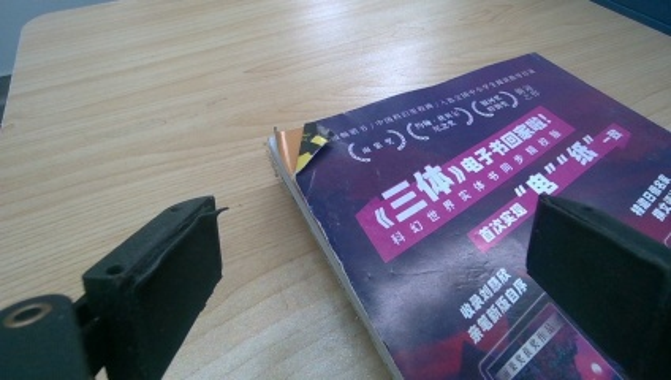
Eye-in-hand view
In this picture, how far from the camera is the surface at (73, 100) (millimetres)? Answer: approx. 239 mm
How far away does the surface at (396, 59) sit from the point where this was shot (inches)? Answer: approx. 10 in
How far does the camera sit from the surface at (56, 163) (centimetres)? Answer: approx. 20 cm
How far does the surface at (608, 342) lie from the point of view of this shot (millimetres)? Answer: approx. 71 mm
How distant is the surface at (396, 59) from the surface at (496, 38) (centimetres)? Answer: approx. 9 cm
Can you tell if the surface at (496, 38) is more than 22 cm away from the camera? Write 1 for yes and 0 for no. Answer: 1
